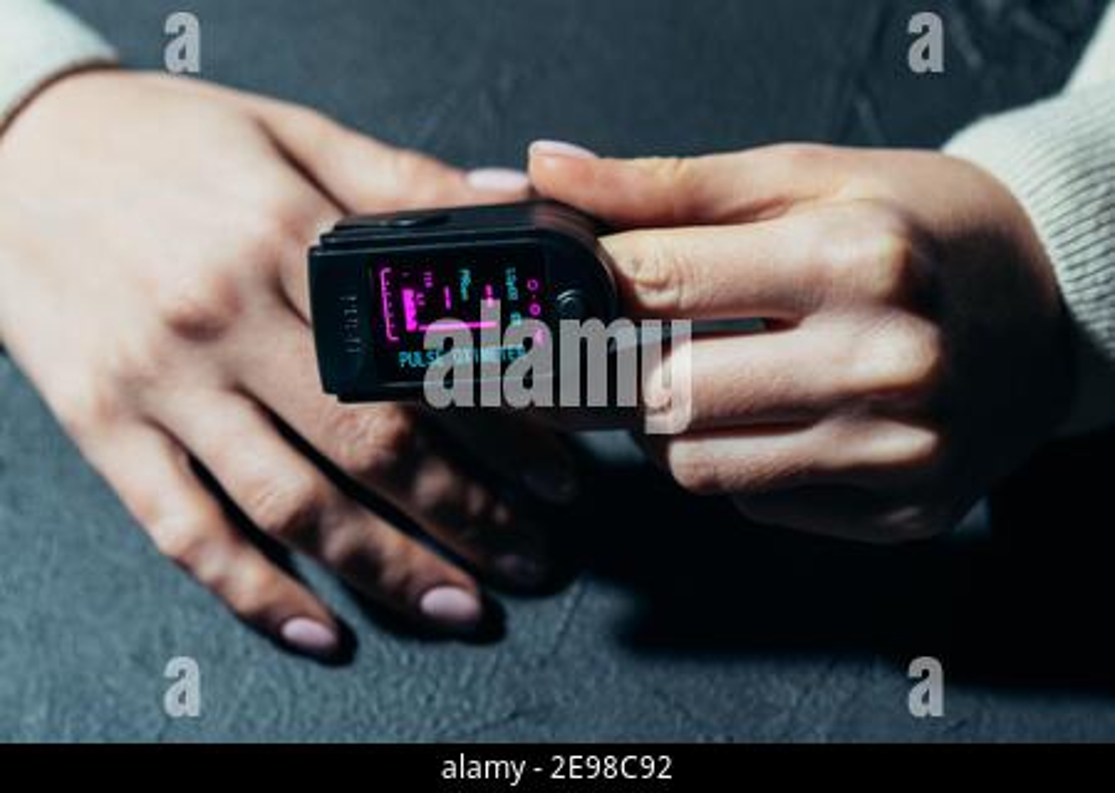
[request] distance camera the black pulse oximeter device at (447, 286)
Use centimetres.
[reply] Measured from the camera, the black pulse oximeter device at (447, 286) is 36.1 cm away.
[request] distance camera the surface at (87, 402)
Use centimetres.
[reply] Measured from the camera, the surface at (87, 402) is 42.6 cm away.
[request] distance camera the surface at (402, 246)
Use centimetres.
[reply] Measured from the camera, the surface at (402, 246) is 36.1 cm away.
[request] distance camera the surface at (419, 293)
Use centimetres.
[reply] Measured from the camera, the surface at (419, 293) is 36.3 cm away.
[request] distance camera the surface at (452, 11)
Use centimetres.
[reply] Measured from the camera, the surface at (452, 11) is 47.7 cm away.
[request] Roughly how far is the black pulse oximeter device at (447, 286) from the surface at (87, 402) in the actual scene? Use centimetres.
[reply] Measured point to point, the black pulse oximeter device at (447, 286) and the surface at (87, 402) are 10.8 cm apart.
